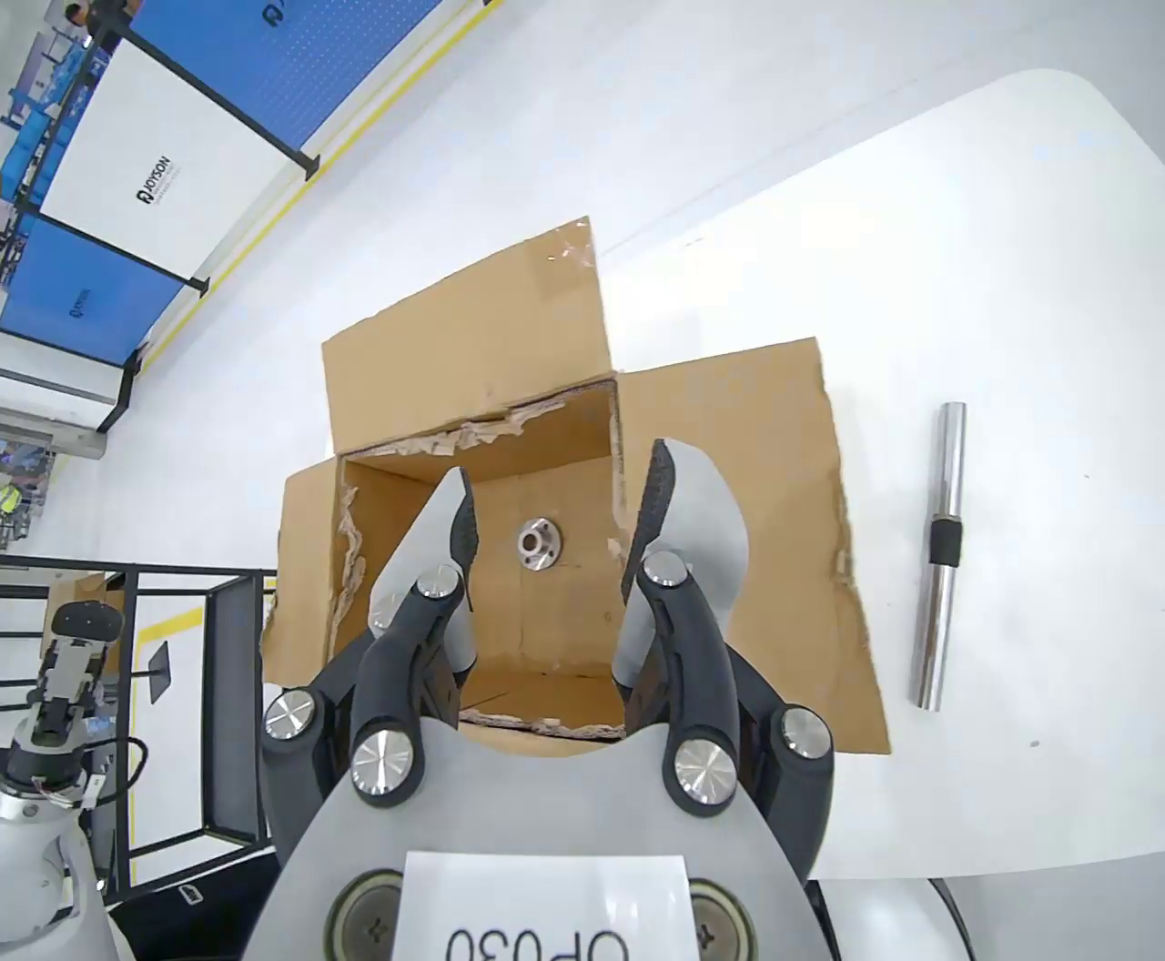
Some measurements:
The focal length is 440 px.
* **the flange_width:** 0.050 metres
* **measured depth of the flange:** 0.476 metres
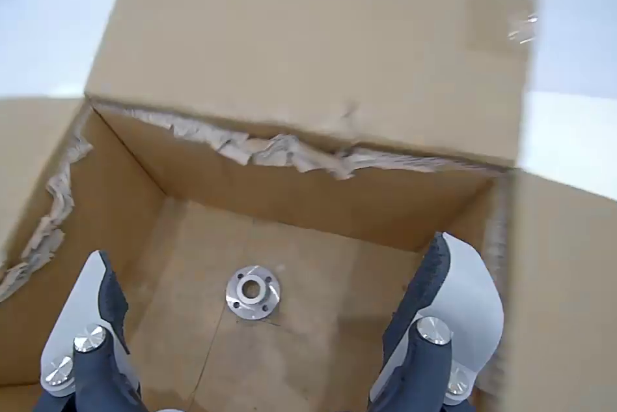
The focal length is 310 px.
* **the round metal flange_width:** 0.056 metres
* **measured depth of the open cardboard box:** 0.204 metres
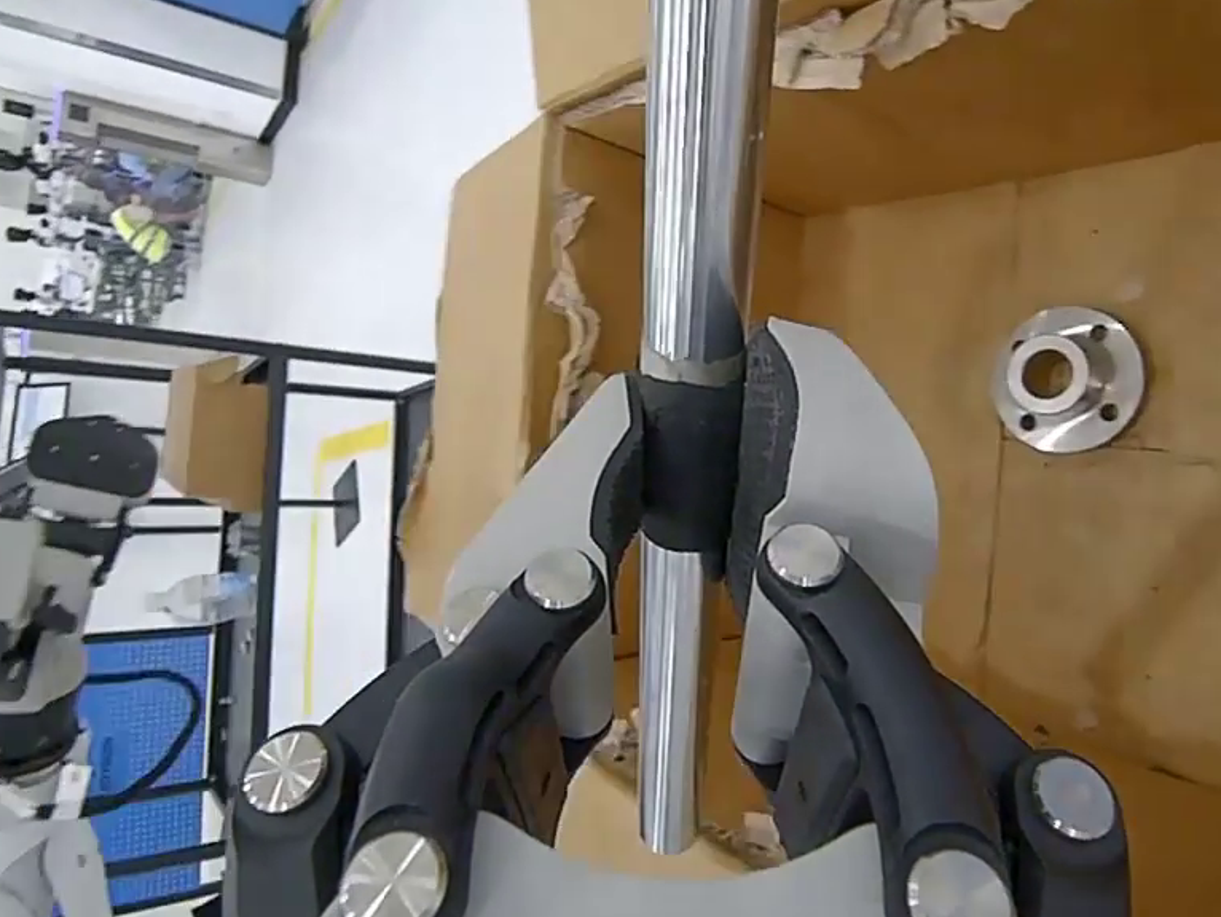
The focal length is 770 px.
* **the round flange_width:** 0.053 metres
* **measured depth of the round flange:** 0.290 metres
